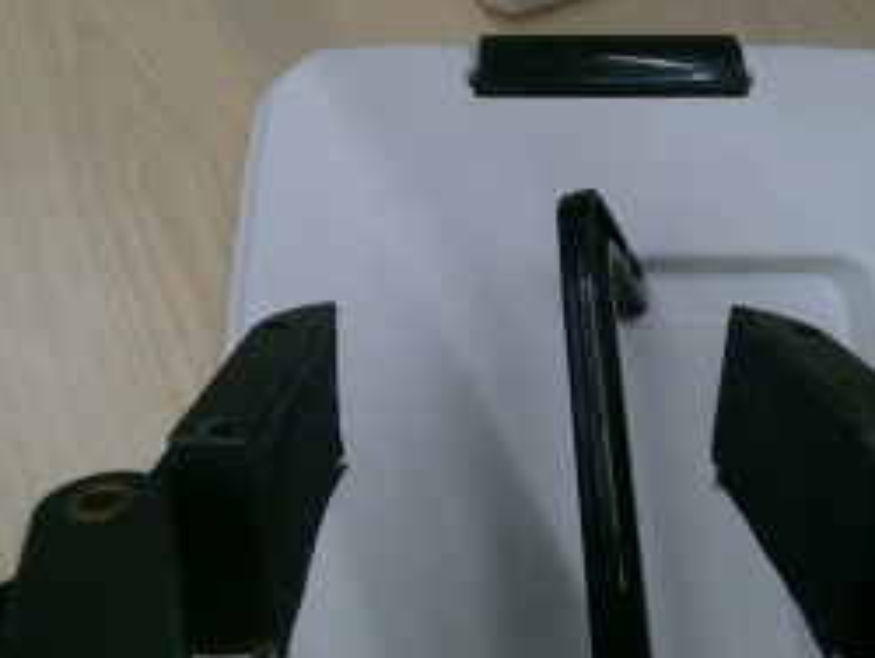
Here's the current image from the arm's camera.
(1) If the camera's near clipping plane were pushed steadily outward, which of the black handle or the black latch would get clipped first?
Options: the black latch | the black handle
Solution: the black handle
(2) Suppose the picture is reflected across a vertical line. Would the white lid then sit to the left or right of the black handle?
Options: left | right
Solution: right
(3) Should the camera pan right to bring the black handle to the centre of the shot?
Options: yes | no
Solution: yes
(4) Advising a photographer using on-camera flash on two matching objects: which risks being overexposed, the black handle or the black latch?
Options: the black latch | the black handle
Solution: the black handle
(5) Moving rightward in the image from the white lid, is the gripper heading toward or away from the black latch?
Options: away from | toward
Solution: toward
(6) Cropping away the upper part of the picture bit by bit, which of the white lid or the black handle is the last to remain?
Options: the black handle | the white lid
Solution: the black handle
